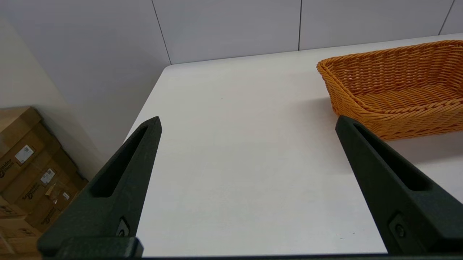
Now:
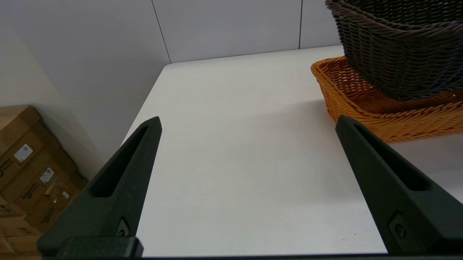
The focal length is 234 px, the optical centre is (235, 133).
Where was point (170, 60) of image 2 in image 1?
[171, 62]
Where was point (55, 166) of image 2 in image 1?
[55, 167]
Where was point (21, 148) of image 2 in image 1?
[22, 149]
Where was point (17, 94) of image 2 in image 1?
[18, 95]
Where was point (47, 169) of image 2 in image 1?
[48, 170]
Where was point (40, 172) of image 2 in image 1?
[41, 173]
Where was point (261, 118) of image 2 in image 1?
[261, 119]
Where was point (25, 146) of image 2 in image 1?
[26, 146]
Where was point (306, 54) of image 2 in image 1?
[306, 55]
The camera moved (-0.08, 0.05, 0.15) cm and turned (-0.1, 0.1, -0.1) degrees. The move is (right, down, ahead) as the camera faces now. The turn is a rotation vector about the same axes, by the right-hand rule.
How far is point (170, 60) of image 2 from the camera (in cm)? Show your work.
Same point in image 1: (171, 62)
Lens distortion: small
Corrected for the turn = (171, 62) rotated by (0.1, -0.1, 0.1) degrees = (171, 61)
Disparity in x = 171 - 170 = 1 px, too small to triangulate
Depth ≈ 69.2 cm
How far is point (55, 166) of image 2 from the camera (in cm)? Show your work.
Same point in image 1: (55, 167)
Lens distortion: small
Corrected for the turn = (55, 167) rotated by (0.1, -0.1, 0.1) degrees = (54, 166)
Disparity in x = 54 - 55 = -1 px, too small to triangulate
Depth ≈ 89.8 cm
